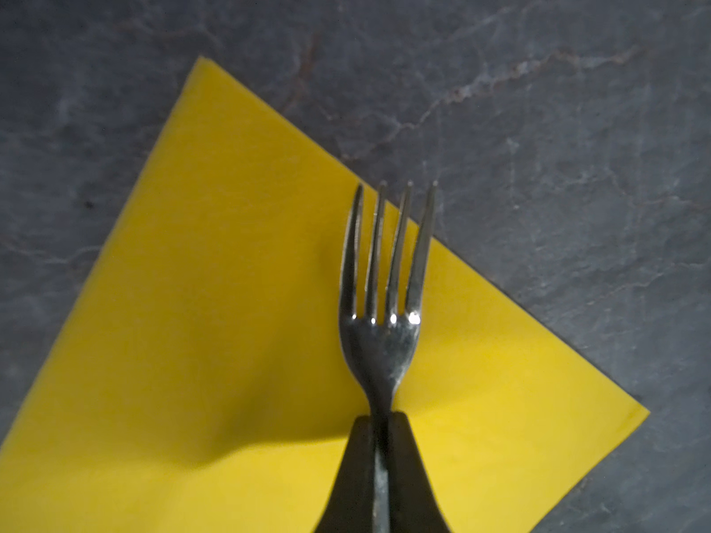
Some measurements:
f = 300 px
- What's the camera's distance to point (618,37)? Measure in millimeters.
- About 73 mm
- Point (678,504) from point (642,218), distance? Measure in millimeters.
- About 202 mm
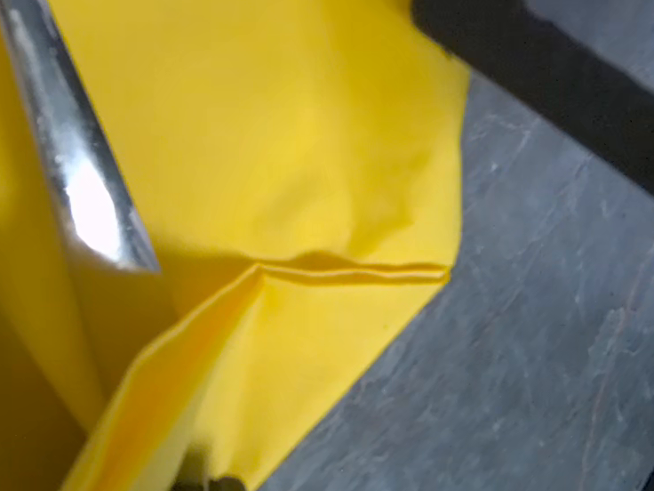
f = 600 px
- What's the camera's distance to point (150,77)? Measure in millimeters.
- About 76 mm
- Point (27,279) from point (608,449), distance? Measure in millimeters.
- About 233 mm
